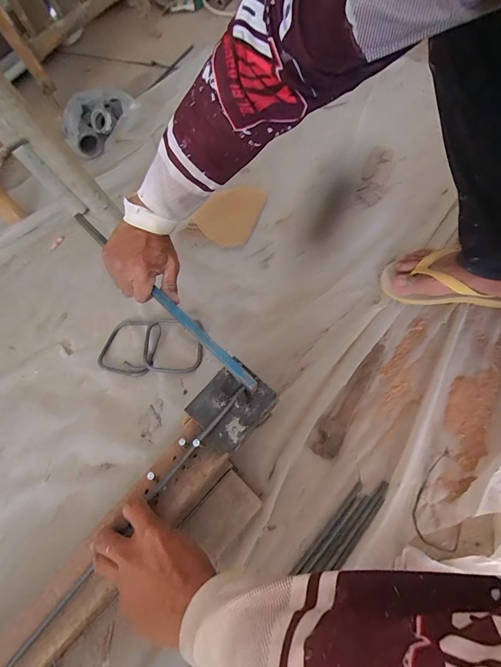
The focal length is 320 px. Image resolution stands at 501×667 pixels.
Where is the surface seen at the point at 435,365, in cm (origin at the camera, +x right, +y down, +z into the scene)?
(29.5, 5.1, 51.2)

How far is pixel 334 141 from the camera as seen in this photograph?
29.21 inches

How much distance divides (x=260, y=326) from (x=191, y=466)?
0.263 meters

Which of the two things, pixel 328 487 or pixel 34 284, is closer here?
pixel 328 487

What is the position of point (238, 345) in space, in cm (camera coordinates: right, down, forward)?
(-2.1, 1.9, 55.4)

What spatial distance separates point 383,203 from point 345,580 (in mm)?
683

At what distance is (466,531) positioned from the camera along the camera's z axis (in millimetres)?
409

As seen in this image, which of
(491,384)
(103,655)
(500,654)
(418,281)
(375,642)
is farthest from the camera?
(418,281)

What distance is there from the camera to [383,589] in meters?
0.215

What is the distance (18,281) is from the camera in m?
0.657

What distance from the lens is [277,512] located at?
0.438m

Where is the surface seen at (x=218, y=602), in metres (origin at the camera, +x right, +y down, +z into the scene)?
(-0.024, 0.206, 0.252)

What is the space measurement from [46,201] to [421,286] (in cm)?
79.3

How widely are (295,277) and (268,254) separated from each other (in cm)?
8.1

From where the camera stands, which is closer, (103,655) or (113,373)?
(103,655)

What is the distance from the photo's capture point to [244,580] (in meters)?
0.266

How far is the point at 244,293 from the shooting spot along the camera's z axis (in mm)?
602

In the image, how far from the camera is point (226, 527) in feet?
1.314

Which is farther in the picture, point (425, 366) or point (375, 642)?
point (425, 366)

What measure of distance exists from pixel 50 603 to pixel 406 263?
670 mm

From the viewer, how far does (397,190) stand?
69.9 centimetres

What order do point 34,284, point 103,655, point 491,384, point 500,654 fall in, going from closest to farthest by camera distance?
point 500,654, point 103,655, point 491,384, point 34,284

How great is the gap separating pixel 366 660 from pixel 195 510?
0.923 feet
